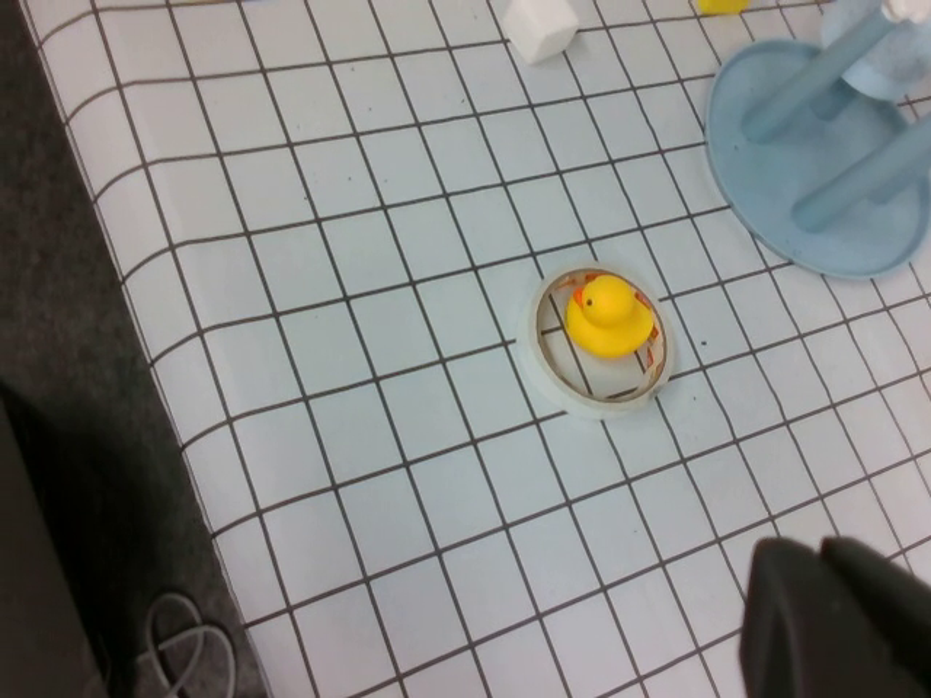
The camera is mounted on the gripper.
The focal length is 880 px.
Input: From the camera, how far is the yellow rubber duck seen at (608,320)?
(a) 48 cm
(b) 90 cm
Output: (a) 48 cm
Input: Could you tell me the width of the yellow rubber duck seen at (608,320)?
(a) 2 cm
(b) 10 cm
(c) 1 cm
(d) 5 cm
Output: (d) 5 cm
